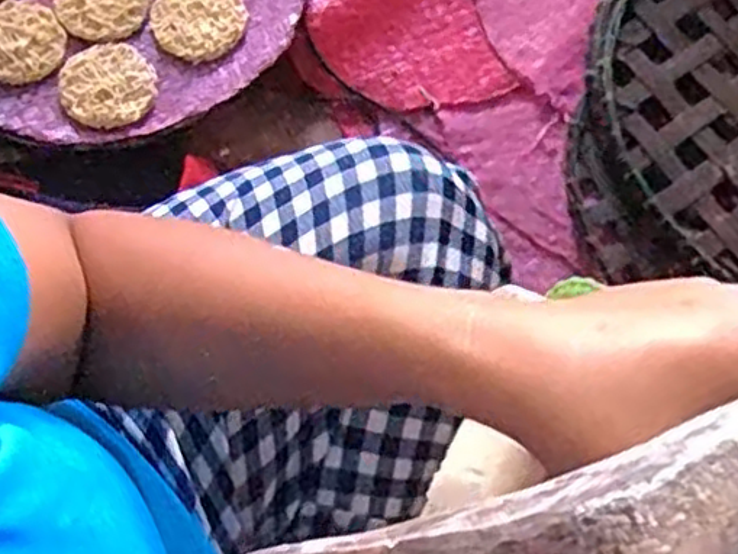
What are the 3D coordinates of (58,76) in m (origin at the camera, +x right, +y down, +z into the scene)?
(-0.250, -0.161, 0.634)

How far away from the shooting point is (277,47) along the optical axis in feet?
2.181

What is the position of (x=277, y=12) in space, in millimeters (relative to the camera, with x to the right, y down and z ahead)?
(-74, -219, 669)

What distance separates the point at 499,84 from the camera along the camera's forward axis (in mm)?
730

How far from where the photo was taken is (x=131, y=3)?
662 mm

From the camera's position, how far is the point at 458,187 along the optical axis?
50.1cm

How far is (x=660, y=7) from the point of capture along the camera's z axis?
0.729 meters

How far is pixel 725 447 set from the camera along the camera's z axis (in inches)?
8.77

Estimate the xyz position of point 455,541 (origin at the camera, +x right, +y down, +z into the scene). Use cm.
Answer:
(1.8, 6.0, 21.4)

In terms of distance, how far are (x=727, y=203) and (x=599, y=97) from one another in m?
0.122

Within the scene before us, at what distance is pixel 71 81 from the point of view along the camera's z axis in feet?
2.074

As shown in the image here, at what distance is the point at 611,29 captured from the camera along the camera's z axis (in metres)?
0.722

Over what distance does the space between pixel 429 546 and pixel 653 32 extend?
61.9 cm

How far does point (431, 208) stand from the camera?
479mm

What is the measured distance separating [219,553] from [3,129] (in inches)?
14.66
